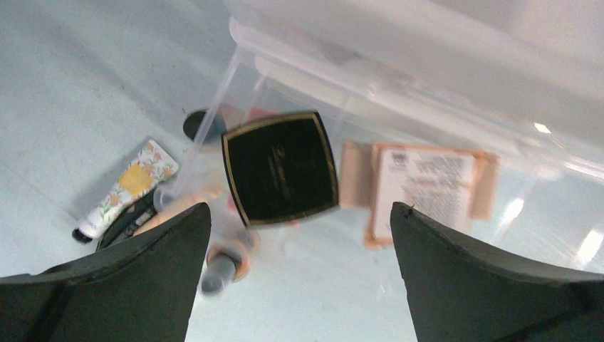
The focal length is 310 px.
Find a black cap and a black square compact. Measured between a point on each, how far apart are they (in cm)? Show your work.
Black cap: at (192, 125), depth ≈ 20.0 cm
Black square compact: at (279, 167), depth ≈ 18.6 cm
Gap in the image plane ≈ 6.4 cm
Depth gap = 20.0 − 18.6 = 1.4 cm
Total distance = √(gap in the image plane² + depth gap²) = √(6.4² + 1.4²) = 6.6 cm
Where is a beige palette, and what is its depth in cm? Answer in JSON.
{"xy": [426, 187], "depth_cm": 19.4}
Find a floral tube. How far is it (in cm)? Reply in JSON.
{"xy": [128, 187], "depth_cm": 28.0}
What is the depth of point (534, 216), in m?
0.293
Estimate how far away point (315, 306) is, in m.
0.306
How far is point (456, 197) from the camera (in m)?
0.194
